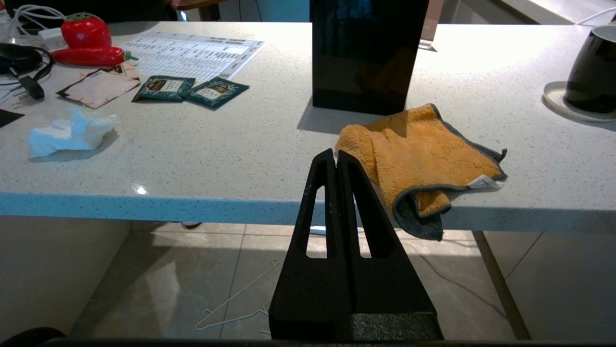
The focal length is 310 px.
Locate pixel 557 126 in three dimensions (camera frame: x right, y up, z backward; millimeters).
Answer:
(350, 72, -422)

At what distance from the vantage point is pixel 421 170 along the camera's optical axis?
32.9 centimetres

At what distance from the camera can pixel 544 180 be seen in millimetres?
343

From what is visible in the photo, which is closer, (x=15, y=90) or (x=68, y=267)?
(x=15, y=90)

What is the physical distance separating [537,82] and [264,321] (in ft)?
3.333

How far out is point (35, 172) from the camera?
37.5 centimetres

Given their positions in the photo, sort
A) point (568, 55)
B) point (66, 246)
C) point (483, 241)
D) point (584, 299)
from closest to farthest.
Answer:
point (568, 55) < point (584, 299) < point (66, 246) < point (483, 241)

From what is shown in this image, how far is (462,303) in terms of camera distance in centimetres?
109.4

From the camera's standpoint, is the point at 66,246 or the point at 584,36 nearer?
the point at 584,36

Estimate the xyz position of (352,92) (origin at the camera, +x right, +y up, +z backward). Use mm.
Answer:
(64, 124, -444)

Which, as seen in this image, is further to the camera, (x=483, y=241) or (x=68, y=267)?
(x=483, y=241)

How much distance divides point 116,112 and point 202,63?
20.7cm

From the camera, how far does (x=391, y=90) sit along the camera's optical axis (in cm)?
42.6

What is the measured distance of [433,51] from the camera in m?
0.631

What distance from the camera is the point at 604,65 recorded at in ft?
1.323

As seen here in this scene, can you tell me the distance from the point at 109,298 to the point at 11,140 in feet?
3.024

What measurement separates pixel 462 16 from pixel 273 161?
143.6 cm

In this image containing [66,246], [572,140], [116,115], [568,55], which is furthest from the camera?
[66,246]

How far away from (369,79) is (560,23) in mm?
726

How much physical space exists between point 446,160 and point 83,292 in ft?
4.215

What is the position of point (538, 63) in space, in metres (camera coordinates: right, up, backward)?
(0.440, 0.218, -0.575)

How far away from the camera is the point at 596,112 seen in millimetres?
440

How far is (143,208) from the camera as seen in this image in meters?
0.350
